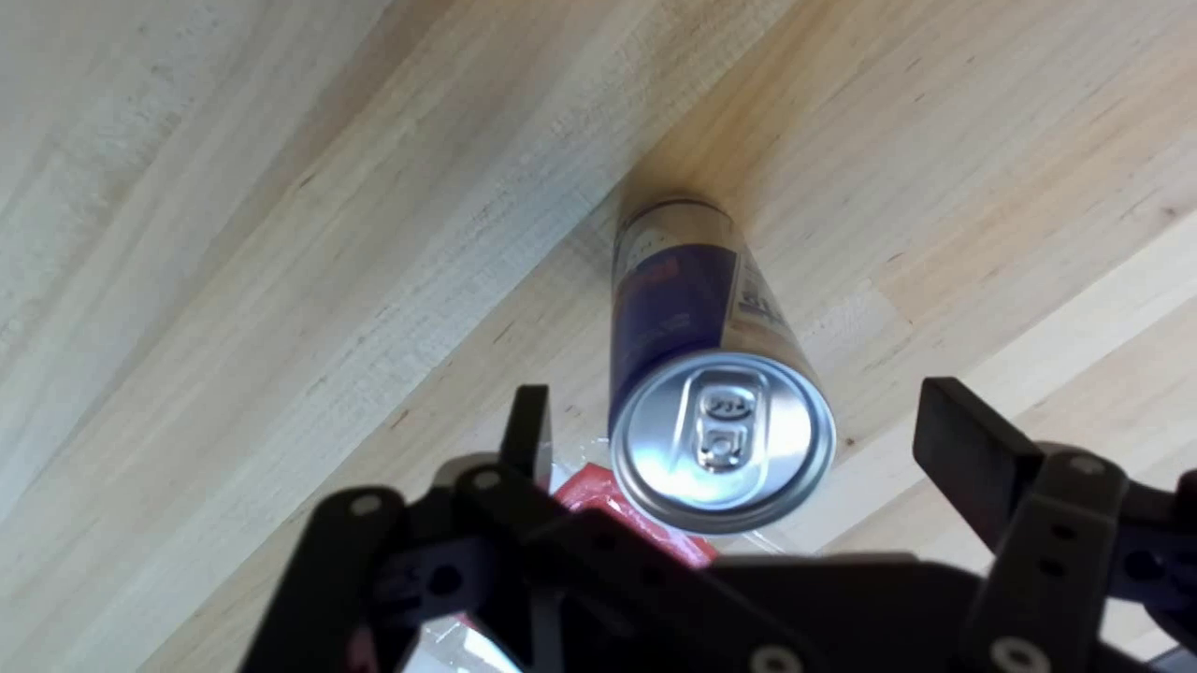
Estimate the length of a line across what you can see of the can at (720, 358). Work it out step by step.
Actual size ≈ 4.9 cm
Edges: (608, 415), (787, 325)
Apparent size = √((787 − 608)² + (415 − 325)²) = 200 px
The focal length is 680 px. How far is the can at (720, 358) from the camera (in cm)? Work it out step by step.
Depth = focal length × actual size ÷ apparent size = 680 × 4.9 ÷ 200 = 16.7 cm
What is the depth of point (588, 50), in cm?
24.5
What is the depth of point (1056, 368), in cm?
29.6
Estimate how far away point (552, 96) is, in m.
0.252
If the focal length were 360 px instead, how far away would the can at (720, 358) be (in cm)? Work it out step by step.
Depth = focal length × actual size ÷ apparent size = 360 × 4.9 ÷ 200 = 8.8 cm
